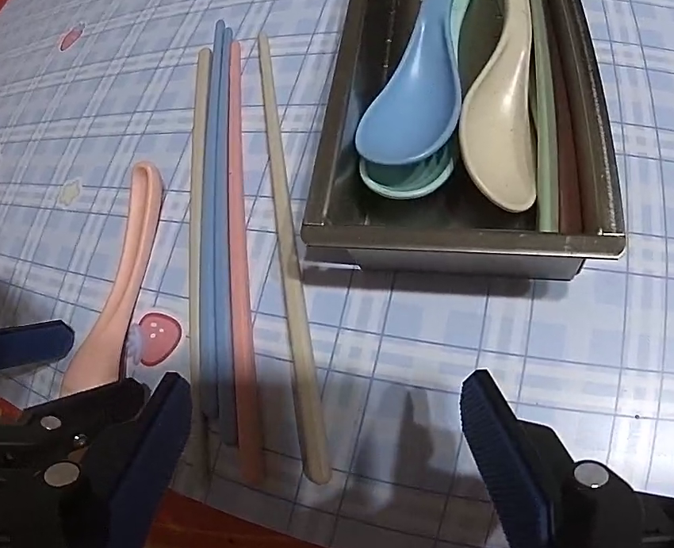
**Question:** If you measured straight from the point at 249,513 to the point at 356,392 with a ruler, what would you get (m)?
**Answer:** around 0.061 meters

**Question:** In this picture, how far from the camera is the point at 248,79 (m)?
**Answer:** around 0.239 meters

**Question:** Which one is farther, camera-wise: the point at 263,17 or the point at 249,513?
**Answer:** the point at 263,17

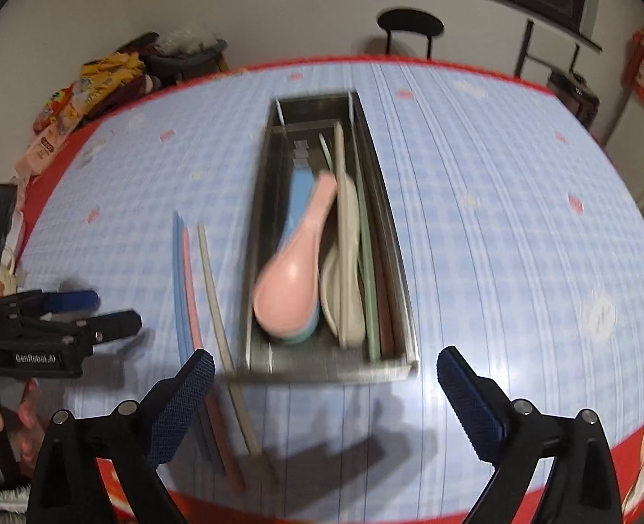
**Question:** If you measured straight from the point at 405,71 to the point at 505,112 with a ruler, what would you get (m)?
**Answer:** around 0.181 meters

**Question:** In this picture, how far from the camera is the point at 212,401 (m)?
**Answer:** around 0.164 meters

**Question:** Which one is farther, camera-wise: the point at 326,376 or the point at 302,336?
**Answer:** the point at 302,336

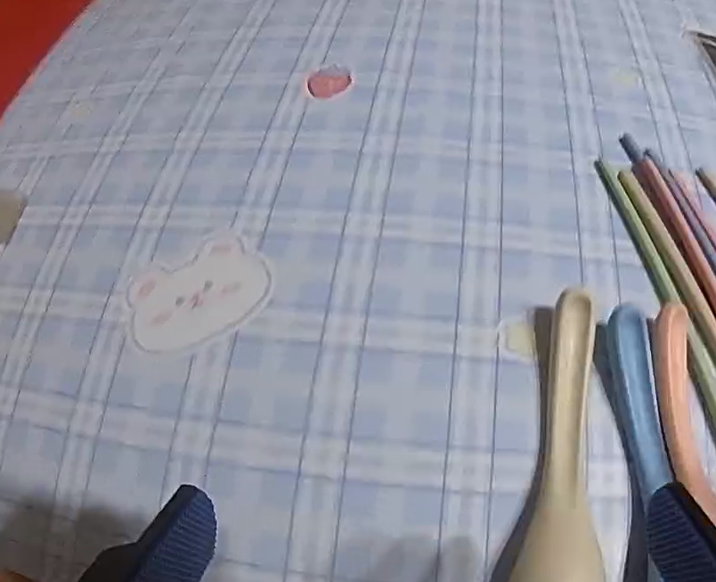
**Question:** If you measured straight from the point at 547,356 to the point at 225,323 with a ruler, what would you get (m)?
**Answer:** around 0.128 meters

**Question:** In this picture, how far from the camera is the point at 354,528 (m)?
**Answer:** around 0.175 meters

